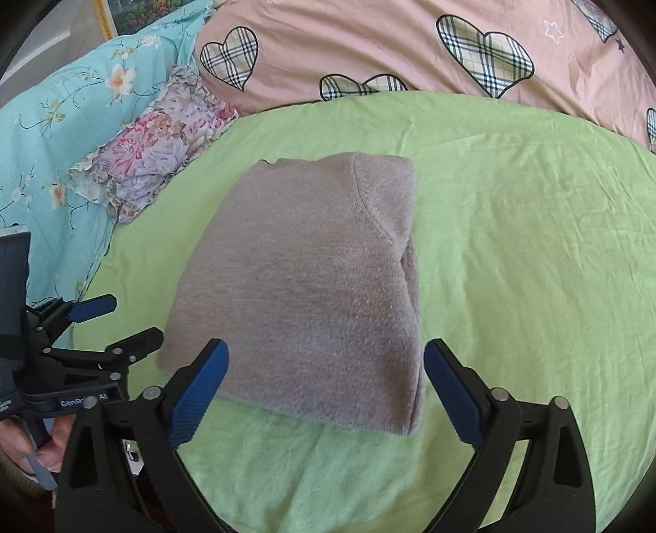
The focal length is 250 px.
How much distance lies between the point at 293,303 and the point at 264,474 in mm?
137

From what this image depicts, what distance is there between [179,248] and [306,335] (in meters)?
0.272

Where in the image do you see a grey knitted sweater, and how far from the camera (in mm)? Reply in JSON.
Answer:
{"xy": [303, 287], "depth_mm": 179}

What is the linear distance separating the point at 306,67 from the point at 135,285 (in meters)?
0.555

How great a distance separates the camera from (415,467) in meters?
0.124

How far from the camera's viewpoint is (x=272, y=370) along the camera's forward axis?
16.2 cm

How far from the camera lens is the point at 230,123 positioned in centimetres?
58.4

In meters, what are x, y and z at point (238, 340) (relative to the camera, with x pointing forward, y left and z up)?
(0.178, 0.066, -0.054)

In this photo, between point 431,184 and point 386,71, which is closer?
point 431,184

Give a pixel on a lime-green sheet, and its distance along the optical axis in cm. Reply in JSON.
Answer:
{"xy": [533, 254], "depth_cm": 18.9}

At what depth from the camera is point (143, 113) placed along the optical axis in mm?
416

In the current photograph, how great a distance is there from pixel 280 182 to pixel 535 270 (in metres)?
0.283

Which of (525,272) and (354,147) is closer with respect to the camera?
(525,272)

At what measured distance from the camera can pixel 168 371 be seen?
182 millimetres

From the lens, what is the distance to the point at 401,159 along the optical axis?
25.7 centimetres

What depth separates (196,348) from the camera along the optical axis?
0.183m

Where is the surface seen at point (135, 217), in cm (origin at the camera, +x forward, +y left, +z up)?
(45.5, 44.4, 12.2)

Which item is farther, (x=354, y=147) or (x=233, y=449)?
(x=354, y=147)

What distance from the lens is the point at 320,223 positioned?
0.207 meters
